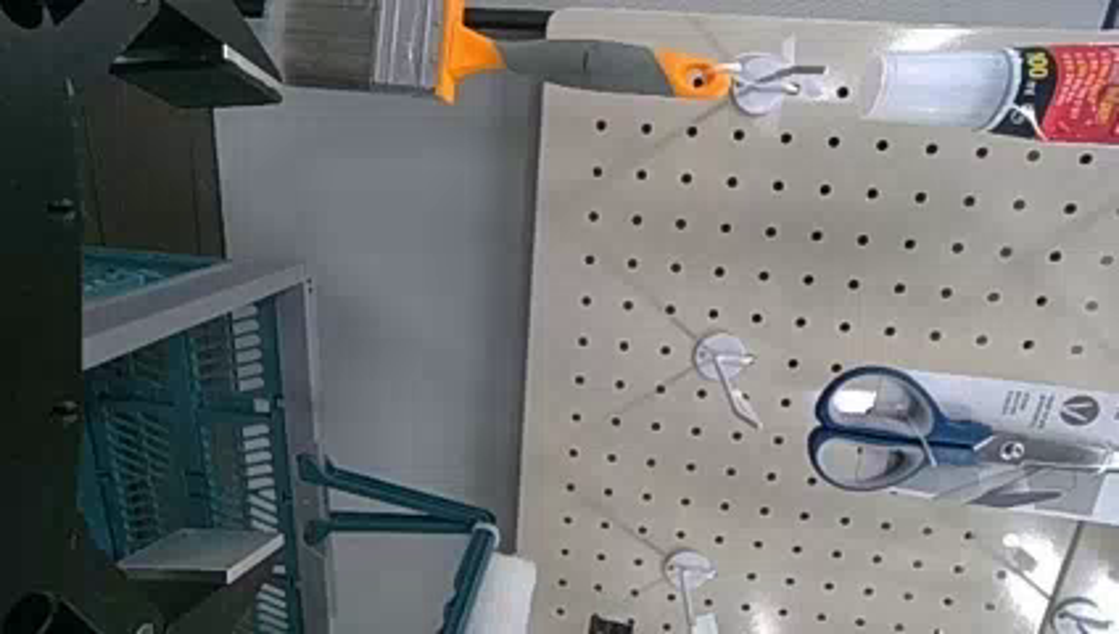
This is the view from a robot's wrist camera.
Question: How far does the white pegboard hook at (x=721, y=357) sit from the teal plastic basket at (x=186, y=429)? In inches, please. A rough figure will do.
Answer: 13

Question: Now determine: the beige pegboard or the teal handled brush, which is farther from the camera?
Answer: beige pegboard

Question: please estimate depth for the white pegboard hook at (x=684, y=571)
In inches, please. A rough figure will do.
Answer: 17

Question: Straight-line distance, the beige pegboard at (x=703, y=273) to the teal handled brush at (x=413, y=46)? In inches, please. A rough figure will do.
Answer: 9

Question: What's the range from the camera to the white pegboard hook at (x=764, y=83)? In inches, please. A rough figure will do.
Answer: 14

